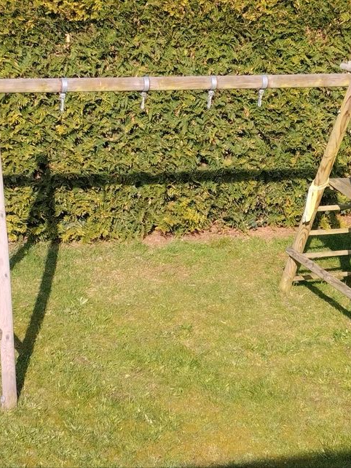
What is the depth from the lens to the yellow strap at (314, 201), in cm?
553.1
